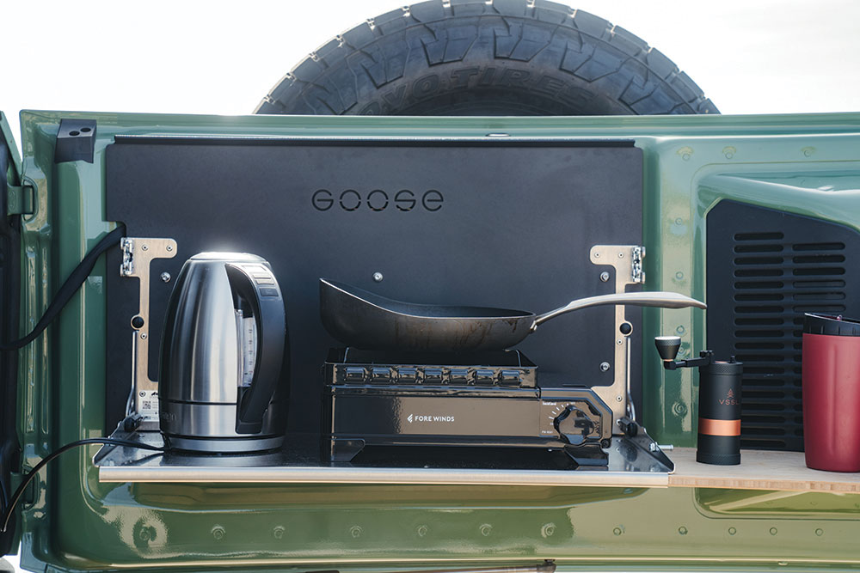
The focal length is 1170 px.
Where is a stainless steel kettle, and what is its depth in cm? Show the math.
Location: (224, 357)
Opposite edges: (220, 450), (227, 252)
Apparent size = sqrt((227 - 220)**2 + (450 - 252)**2) = 198 px
Actual size ~ 23.7 cm
Depth = focal length * actual size / apparent size = 1170 * 23.7 / 198 = 140.0 cm
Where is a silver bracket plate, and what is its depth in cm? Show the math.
Location: (140, 323)
Opposite edges: (144, 239), (144, 428)
Apparent size = 428 - 239 = 189 px
Actual size ~ 24.7 cm
Depth = focal length * actual size / apparent size = 1170 * 24.7 / 189 = 152.9 cm
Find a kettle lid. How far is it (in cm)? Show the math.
Location: (228, 257)
Opposite edges: (193, 256), (265, 259)
Apparent size = sqrt((265 - 193)**2 + (259 - 256)**2) = 72 px
Actual size ~ 8.9 cm
Depth = focal length * actual size / apparent size = 1170 * 8.9 / 72 = 144.6 cm
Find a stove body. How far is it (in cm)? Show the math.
Location: (456, 405)
Opposite edges: (324, 394), (611, 417)
Apparent size = sqrt((611 - 324)**2 + (417 - 394)**2) = 288 px
Actual size ~ 33.8 cm
Depth = focal length * actual size / apparent size = 1170 * 33.8 / 288 = 137.3 cm
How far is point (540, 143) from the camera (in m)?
1.55
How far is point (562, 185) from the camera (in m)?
1.56
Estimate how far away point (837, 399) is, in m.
1.40
